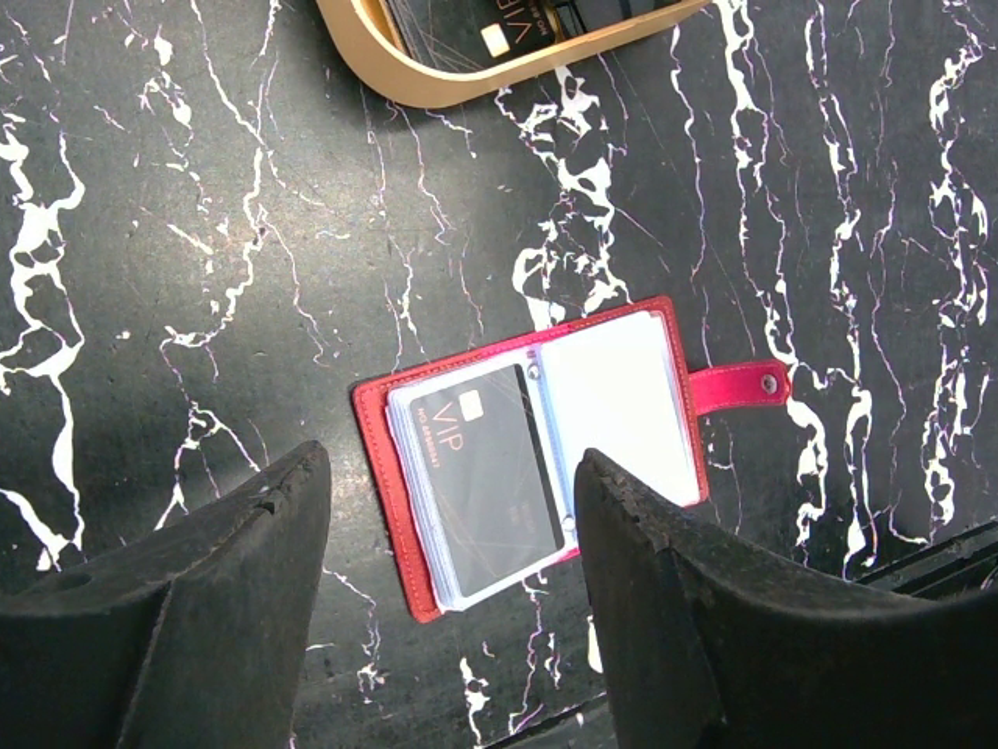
How long is the dark credit card at pixel (474,425) at its longest point in cm? Just the number.
Answer: 8.4
How far from the camera would you say the tan tray at pixel (406,81) is in cm? Just the number.
Answer: 24.1
Guess how far the dark credit card at pixel (474,425) is from the lens. (in cm) Just the number.
Answer: 27.6
